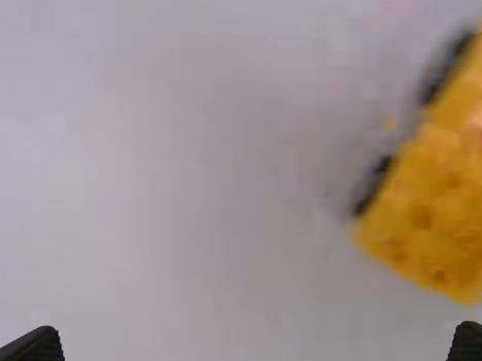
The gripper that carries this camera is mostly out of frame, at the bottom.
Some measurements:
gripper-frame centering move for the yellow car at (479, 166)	7.5 cm to the right, 2.4 cm up
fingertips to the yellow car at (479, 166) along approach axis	5.6 cm
